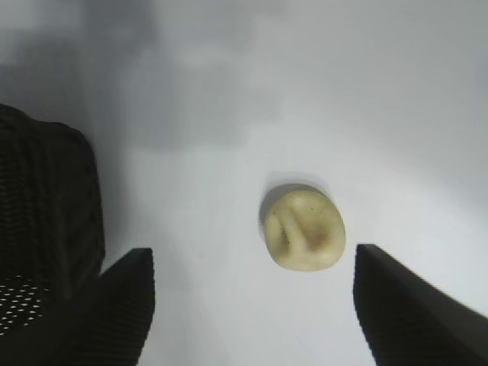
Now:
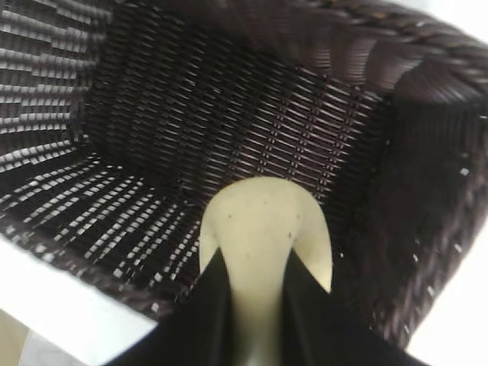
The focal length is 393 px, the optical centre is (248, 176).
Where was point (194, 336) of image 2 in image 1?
on the gripper
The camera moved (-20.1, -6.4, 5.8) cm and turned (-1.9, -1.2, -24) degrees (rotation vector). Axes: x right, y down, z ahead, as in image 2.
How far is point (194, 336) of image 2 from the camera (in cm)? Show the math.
In image 1: it moves with the camera, so can't triangulate
Depth ≈ 7.3 cm
